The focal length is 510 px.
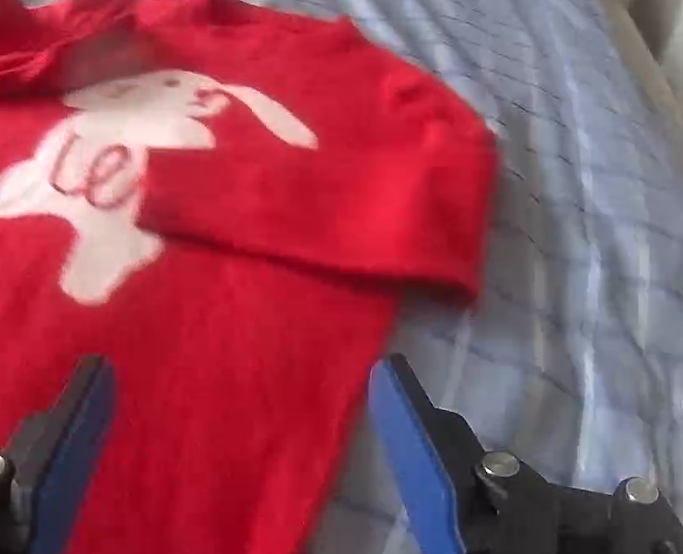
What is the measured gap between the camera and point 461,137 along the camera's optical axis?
0.351 meters

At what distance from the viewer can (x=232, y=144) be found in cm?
31.0

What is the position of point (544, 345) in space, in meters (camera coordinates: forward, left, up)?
(0.288, -0.122, -0.042)

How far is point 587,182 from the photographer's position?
0.373 meters

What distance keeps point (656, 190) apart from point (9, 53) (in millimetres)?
550

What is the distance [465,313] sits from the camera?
0.285 metres

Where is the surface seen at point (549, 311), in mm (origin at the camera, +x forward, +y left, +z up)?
(305, -132, -23)

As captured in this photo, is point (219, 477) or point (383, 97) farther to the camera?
point (383, 97)

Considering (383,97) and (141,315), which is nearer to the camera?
(141,315)

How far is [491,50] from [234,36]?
0.878ft

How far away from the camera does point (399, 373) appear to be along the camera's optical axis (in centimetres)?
10.7

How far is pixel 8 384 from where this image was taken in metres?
0.183

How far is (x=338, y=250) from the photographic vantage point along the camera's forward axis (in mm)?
274

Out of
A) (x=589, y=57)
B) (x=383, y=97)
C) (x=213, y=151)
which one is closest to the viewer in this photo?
(x=213, y=151)

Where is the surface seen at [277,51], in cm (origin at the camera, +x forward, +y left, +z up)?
(38.5, 4.8, 18.2)

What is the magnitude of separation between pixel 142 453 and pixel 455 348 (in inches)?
6.56

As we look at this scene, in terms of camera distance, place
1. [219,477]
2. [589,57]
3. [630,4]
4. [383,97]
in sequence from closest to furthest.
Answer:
[219,477] < [383,97] < [589,57] < [630,4]

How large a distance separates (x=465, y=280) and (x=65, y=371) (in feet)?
0.679

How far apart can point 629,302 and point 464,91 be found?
218mm

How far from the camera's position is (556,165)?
37.9 cm

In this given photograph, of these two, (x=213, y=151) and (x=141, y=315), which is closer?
(x=141, y=315)

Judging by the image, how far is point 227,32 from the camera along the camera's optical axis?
395 millimetres

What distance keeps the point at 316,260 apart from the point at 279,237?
0.078ft
